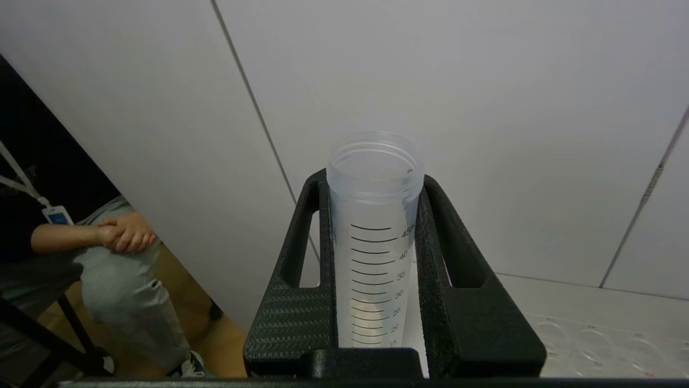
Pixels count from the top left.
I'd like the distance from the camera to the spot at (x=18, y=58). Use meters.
Close to 0.466 meters.

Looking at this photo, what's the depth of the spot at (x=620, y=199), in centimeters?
It's roughly 34.4 centimeters from the lens.

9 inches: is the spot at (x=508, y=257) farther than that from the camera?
yep

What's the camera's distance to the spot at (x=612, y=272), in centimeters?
It's about 41.5 centimeters away.

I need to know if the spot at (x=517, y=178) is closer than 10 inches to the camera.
nope

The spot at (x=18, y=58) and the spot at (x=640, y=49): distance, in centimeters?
69.5 centimeters

